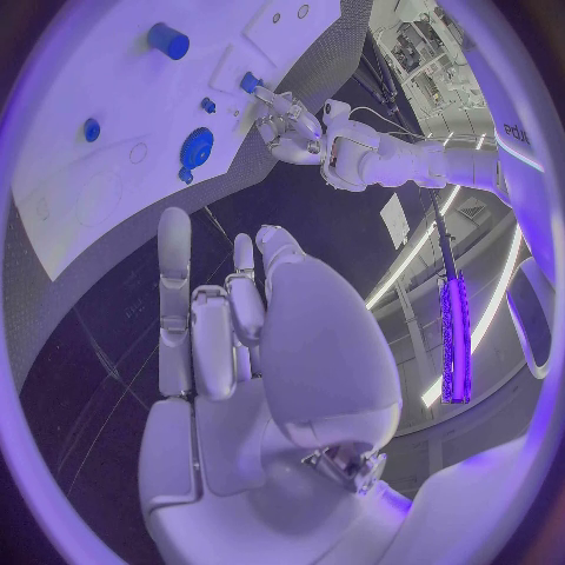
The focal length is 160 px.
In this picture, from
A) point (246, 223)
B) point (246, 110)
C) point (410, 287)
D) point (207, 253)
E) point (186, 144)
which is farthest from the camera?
point (410, 287)

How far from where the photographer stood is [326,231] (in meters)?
1.026

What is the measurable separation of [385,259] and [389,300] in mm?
1780

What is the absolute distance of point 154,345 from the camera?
1.810ft

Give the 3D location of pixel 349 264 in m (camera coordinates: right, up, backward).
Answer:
(0.515, 0.101, -1.073)

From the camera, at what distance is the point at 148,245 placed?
61.1 centimetres

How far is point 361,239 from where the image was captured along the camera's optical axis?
1012 mm

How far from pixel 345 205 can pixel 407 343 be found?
6.290 feet

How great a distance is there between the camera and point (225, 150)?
282mm

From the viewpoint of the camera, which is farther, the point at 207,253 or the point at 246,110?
the point at 207,253

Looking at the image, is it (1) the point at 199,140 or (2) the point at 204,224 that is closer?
(1) the point at 199,140

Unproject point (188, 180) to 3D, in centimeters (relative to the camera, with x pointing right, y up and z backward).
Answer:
(-14.9, 13.6, -22.1)

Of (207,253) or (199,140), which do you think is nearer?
(199,140)

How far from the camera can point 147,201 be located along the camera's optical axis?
7.36 inches

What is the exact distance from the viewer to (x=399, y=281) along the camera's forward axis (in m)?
2.173

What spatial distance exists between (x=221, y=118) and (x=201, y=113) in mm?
50

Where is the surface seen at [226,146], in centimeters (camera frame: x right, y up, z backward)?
(-10.6, 22.6, -27.5)

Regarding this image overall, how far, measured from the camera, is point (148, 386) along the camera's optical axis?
0.491m

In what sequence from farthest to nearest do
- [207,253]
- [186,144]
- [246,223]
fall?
[246,223] → [207,253] → [186,144]

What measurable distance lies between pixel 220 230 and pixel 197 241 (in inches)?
6.85

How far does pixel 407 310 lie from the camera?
180.1 cm

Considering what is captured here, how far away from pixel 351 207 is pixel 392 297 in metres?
2.117

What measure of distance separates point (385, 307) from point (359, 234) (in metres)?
1.916
